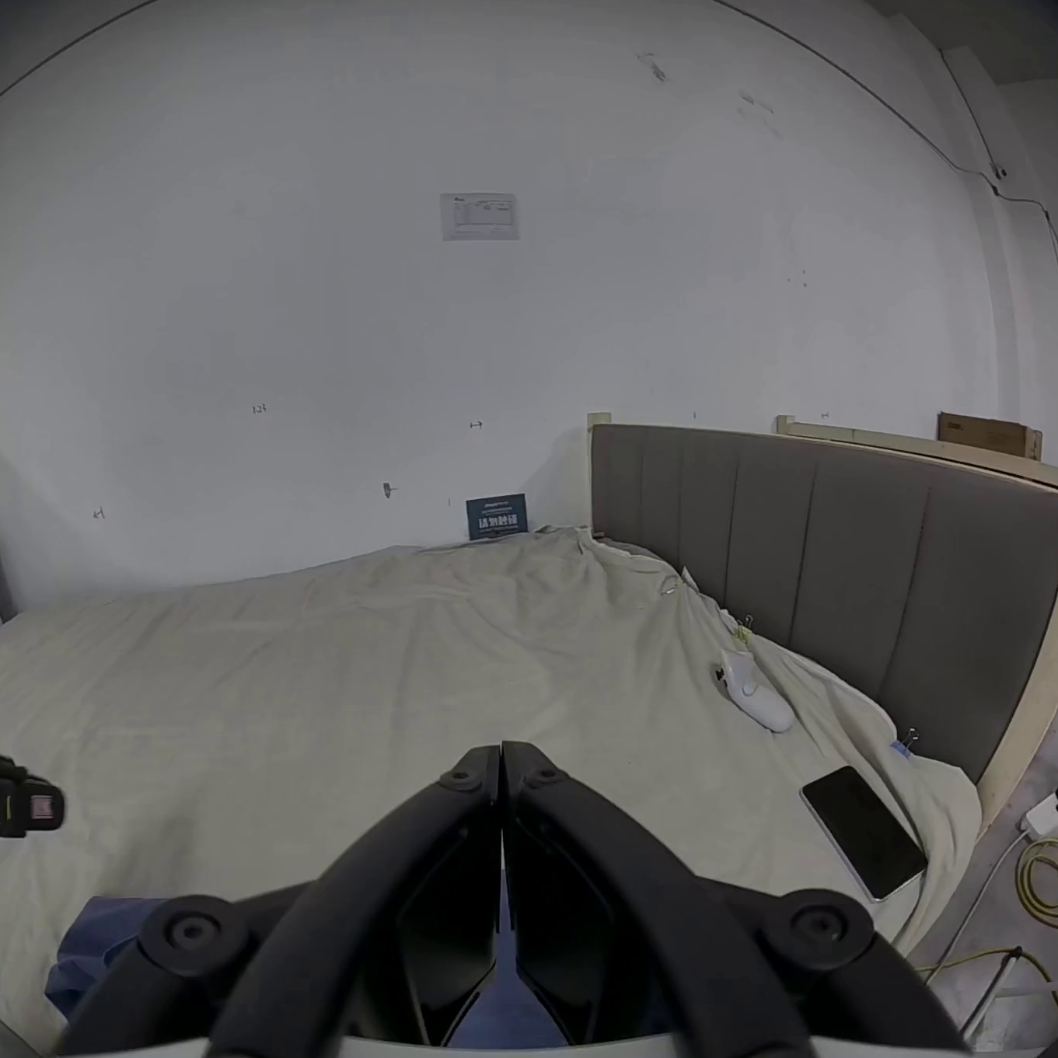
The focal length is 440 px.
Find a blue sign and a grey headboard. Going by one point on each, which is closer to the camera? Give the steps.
Blue sign: pixel (490, 516), depth ≈ 129.1 cm
Grey headboard: pixel (894, 599), depth ≈ 35.0 cm
Depths: 35.0 < 129.1
Closer: grey headboard
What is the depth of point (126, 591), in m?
1.07
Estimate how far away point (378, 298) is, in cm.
104.3
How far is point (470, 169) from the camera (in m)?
0.96
